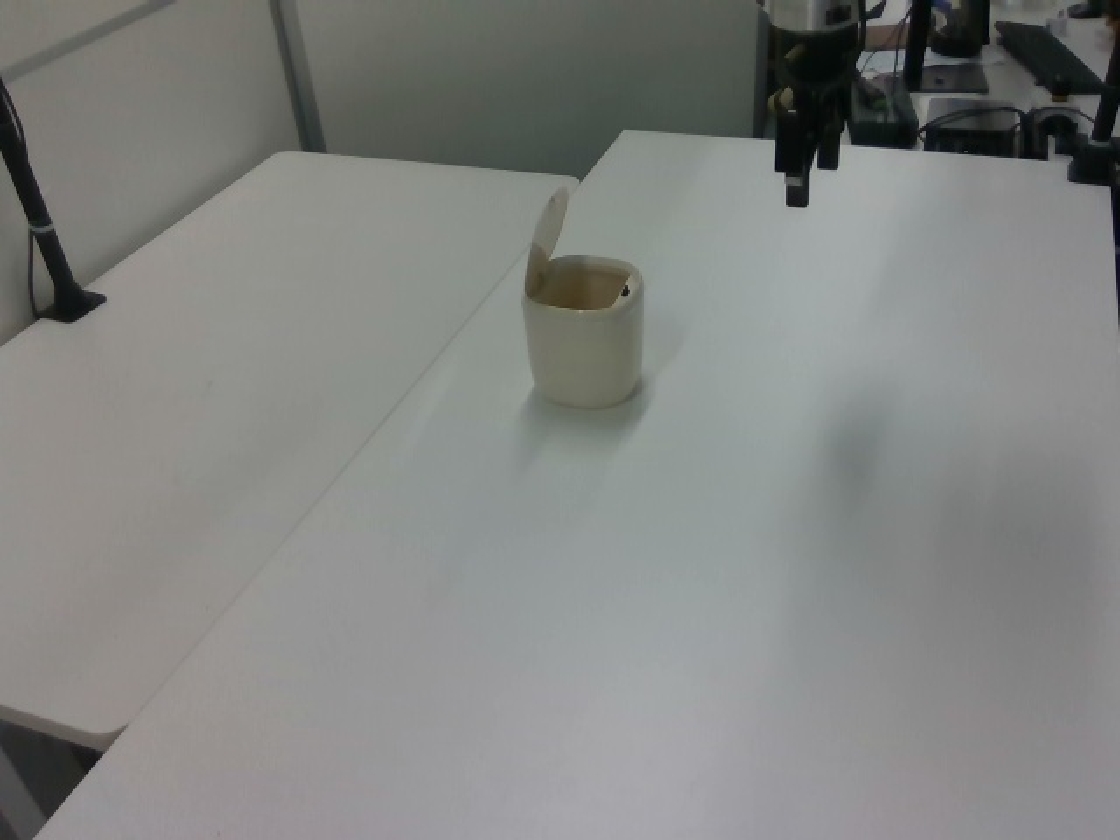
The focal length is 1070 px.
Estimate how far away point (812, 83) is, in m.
1.00
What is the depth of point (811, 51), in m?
0.99
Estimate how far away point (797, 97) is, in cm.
101.7
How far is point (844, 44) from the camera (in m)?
0.99
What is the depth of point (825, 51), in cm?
98.3
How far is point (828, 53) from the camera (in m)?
0.98
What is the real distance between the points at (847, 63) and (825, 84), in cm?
2.8
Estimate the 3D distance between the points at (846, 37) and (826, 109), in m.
0.07
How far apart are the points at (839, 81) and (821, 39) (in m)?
0.04
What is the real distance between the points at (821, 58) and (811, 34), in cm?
2.4
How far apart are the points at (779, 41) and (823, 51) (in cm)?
4.5
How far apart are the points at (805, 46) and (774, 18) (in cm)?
4.1
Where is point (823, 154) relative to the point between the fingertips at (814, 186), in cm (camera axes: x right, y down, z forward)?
1.4, -3.8, 2.2
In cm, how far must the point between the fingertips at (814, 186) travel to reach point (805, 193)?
5.3
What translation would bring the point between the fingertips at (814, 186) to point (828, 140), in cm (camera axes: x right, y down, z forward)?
1.7, -5.0, 1.0
